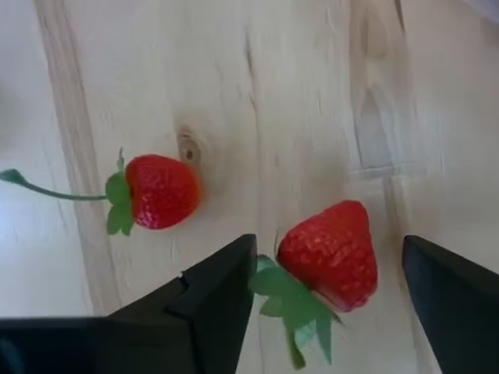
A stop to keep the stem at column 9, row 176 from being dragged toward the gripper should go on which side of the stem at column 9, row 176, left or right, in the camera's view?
right
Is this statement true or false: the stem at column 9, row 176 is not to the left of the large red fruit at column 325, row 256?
false
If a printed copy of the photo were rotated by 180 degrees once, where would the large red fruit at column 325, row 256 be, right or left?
left
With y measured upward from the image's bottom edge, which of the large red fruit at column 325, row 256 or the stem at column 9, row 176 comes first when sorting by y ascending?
the large red fruit
